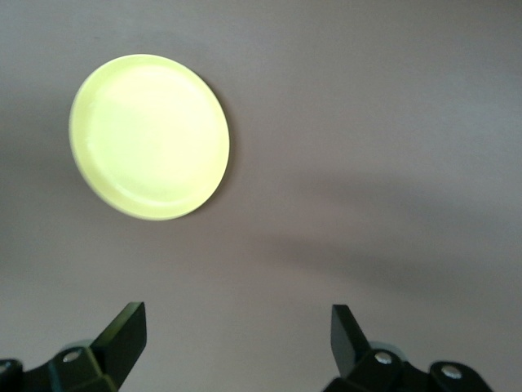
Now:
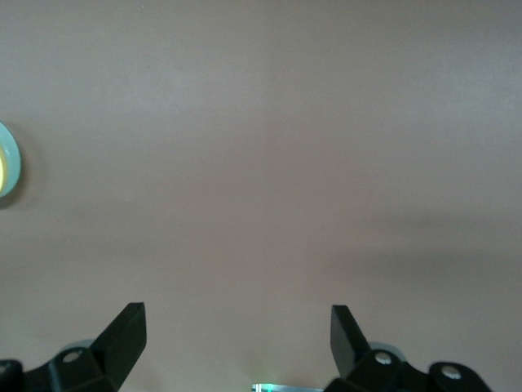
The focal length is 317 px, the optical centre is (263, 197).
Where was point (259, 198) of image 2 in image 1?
[231, 273]
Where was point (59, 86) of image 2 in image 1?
out of view
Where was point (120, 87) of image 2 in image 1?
[42, 57]
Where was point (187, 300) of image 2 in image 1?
hidden
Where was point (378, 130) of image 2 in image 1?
[425, 221]
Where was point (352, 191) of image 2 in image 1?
[365, 293]
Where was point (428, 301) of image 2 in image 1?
out of view
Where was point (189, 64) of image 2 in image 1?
[162, 50]
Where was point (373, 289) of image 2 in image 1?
out of view
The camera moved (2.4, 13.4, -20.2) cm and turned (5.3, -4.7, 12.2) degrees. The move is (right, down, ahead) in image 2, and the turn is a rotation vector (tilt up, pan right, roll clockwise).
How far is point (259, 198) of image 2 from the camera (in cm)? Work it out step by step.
Same point in image 1: (231, 273)
Lens distortion: small
Without the rotation = (231, 273) rotated by (-5.3, 4.7, -12.2) degrees = (277, 307)
Disparity in y = 307 - 198 = 109 px
Pixels from centre = 307 - 197 = 110 px
Depth = (focal length × move down - pixels from centre × move ahead) / disparity = (317 × 13.4 - 110 × (-20.2)) / 109 = (4247.8 - (-2222)) / 109 = 6469.8 / 109 = 59.4 cm
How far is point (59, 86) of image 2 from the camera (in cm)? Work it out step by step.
Same point in image 1: out of view, so can't triangulate
Depth ≈ 59.8 cm
